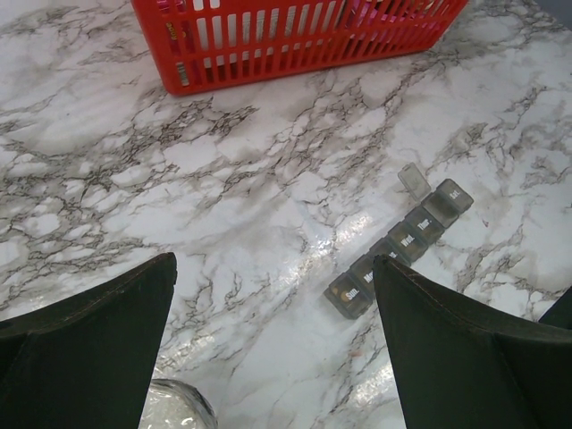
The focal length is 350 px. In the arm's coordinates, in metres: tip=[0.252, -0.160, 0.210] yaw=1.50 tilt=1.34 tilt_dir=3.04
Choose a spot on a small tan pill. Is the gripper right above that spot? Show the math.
Small tan pill: at (340, 292)
Where the gripper would land: (255, 332)
Error right in the picture: about 0.076 m
Error up in the picture: about 0.032 m
Picture right, in the arm's axes = (cos(yaw), sin(yaw)) = (cos(1.50), sin(1.50)) = (0.071, 0.997)
Picture up, in the arm's axes = (-sin(yaw), cos(yaw)) = (-0.997, 0.071)
Move = error right * picture right + error up * picture up = 0.076 * (0.071, 0.997) + 0.032 * (-0.997, 0.071) = (-0.027, 0.078) m
Target = tip + move = (0.252, -0.160) + (-0.027, 0.078) = (0.225, -0.082) m
Distance to move = sqrt((-0.027)^2 + 0.078^2) = 0.083 m
Lined up (within 0.02 m)? 0.083 >= 0.02, so no
